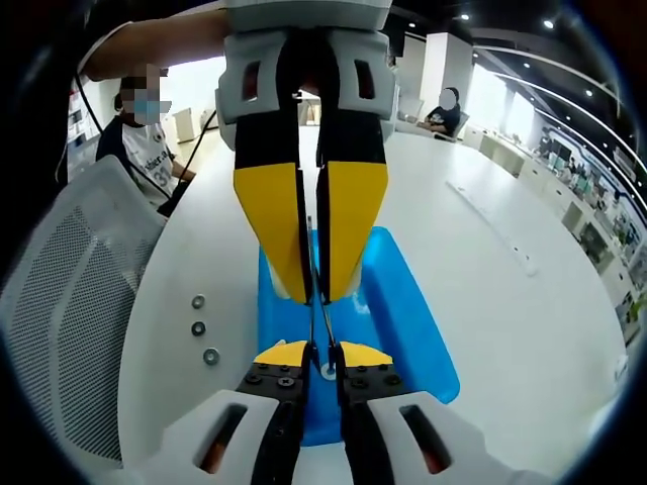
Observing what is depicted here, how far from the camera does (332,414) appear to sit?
0.12 meters

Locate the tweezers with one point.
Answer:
[313,273]

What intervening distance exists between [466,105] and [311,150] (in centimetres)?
431.2

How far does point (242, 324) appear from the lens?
0.18 meters

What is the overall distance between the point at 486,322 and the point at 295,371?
8.89 inches

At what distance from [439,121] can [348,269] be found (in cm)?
250.9

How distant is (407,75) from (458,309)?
14.381 ft

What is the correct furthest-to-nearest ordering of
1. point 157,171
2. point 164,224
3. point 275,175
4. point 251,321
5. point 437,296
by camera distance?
point 157,171 → point 164,224 → point 437,296 → point 251,321 → point 275,175

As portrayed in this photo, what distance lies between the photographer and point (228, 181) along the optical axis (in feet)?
1.21

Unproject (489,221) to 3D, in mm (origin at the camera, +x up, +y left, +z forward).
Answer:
(50, -327, 333)

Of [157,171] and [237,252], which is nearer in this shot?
[237,252]

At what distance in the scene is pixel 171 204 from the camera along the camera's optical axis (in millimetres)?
685

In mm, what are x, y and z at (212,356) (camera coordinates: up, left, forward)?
(-95, 98, 150)

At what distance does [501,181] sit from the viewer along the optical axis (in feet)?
1.78

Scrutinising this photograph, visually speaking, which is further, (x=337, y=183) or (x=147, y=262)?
(x=147, y=262)

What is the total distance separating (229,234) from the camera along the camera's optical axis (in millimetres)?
262

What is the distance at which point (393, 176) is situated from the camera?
41.9 cm

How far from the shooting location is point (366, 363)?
83 mm
